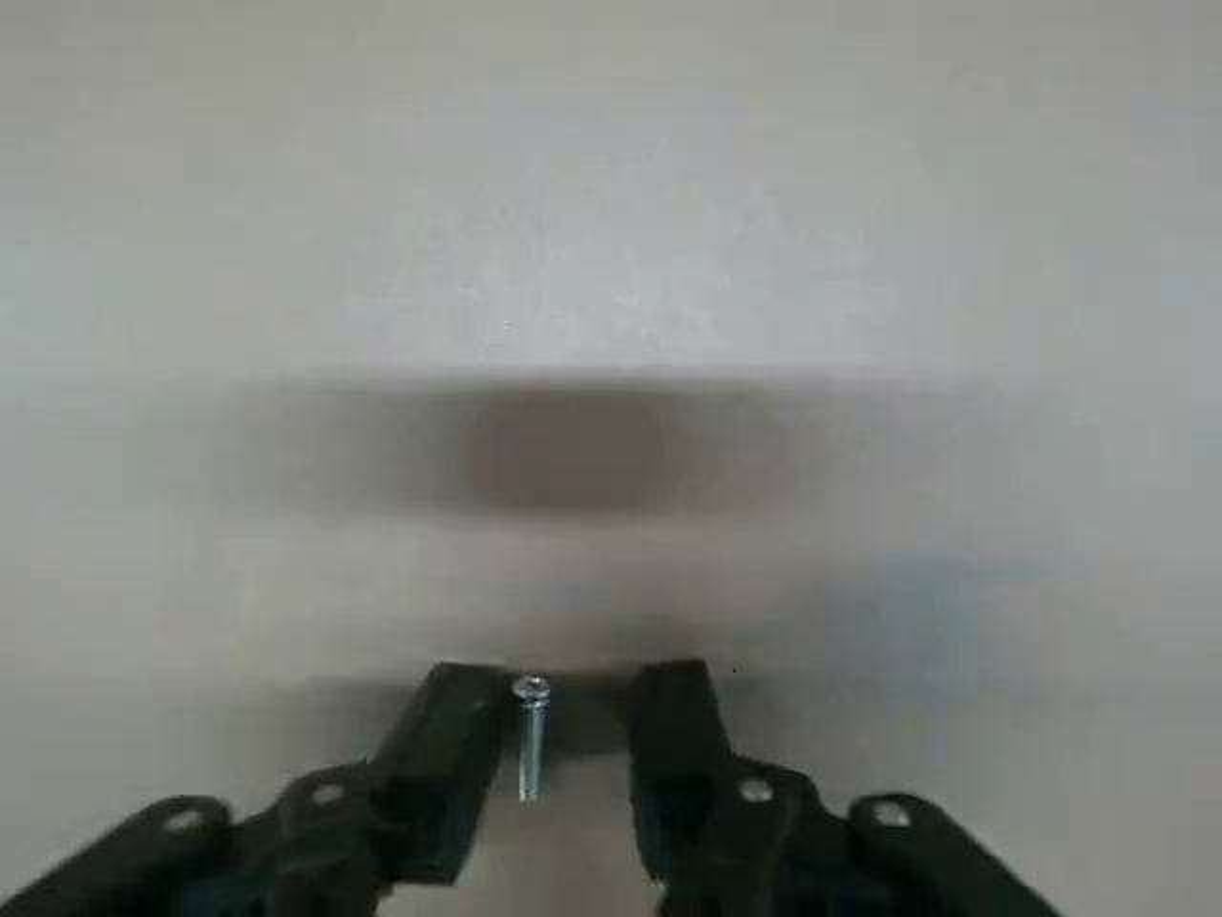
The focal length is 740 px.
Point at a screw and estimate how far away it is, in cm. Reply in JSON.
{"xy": [531, 688], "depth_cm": 16.2}
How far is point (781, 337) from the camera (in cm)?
15.6
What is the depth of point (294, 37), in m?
0.149
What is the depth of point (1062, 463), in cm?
15.9
